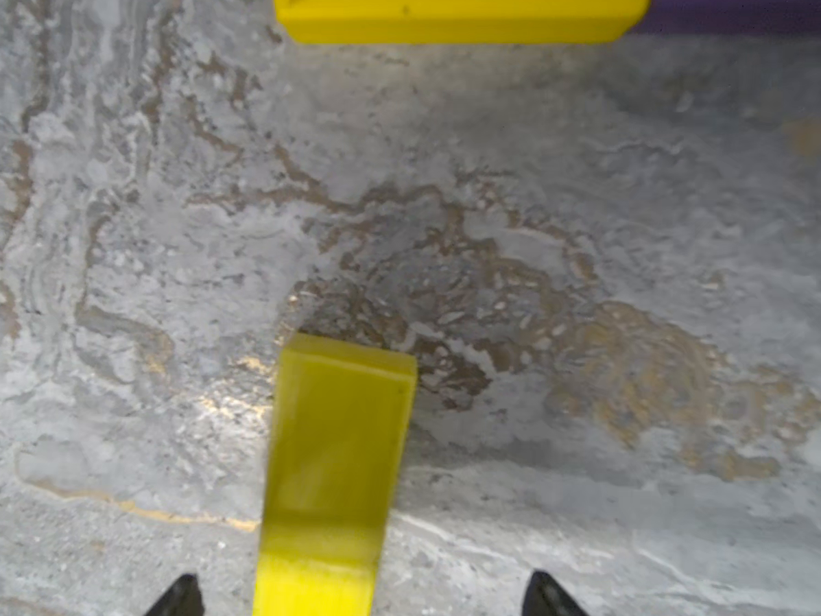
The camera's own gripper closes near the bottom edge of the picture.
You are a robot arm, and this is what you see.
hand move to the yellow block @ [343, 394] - Left: 0.2 inches; up: 1.4 inches; forward: 0.7 inches
